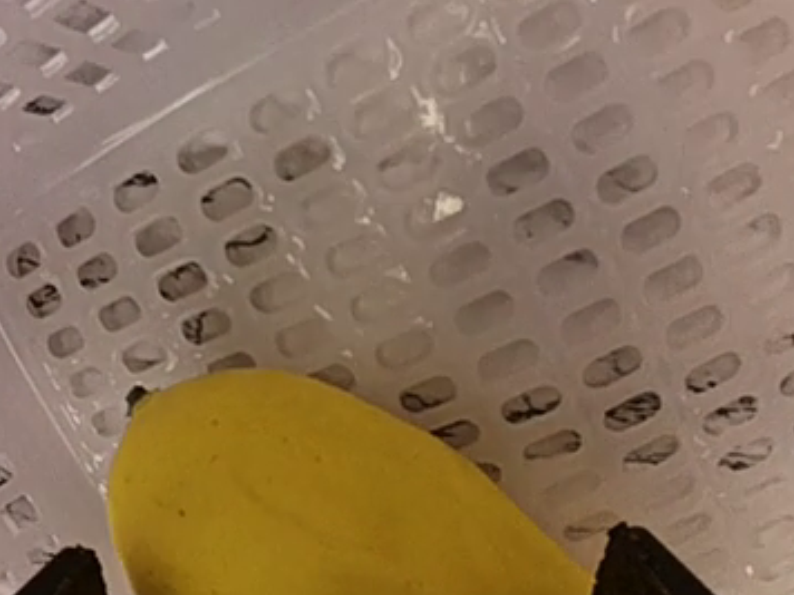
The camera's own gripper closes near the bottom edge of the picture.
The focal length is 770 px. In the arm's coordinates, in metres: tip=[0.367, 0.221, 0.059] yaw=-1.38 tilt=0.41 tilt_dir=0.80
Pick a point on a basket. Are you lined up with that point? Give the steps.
Basket: pixel (540, 59)
Going straight down, the gripper lands at: (344, 587)
Gap right in the picture ≈ 0.024 m
Gap up in the picture ≈ 0.070 m
Picture right, in the arm's axes = (cos(yaw), sin(yaw)) = (cos(-1.38), sin(-1.38)) = (0.190, -0.982)
Picture up, in the arm's axes = (-sin(yaw), cos(yaw)) = (0.982, 0.190)
Move = gap right × picture right + gap up × picture up = 0.024 × (0.190, -0.982) + 0.070 × (0.982, 0.190) = (0.073, -0.010) m
Target = tip + move = (0.367, 0.221) + (0.073, -0.010) = (0.440, 0.211) m
Distance to move = √(0.073² + (-0.010)²) = 0.074 m
Lined up (within 0.02 m)? 0.074 ≥ 0.02, so no
